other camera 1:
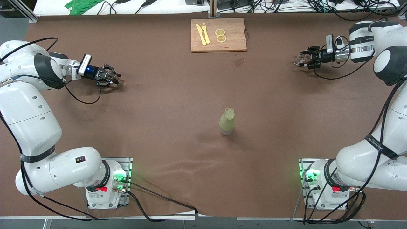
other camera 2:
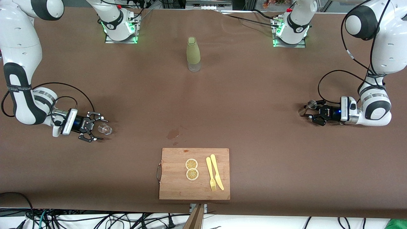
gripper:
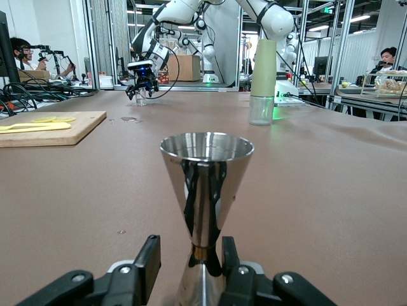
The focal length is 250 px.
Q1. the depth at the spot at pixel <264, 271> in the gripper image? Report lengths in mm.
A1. 195

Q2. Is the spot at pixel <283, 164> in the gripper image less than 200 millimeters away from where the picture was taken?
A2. No

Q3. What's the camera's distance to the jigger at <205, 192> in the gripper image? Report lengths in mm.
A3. 98

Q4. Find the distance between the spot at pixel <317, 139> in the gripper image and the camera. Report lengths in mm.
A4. 583

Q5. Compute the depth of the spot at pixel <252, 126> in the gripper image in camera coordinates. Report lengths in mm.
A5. 721

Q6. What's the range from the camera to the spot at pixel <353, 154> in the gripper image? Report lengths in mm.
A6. 482

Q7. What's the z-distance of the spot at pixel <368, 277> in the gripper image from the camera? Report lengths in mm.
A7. 191

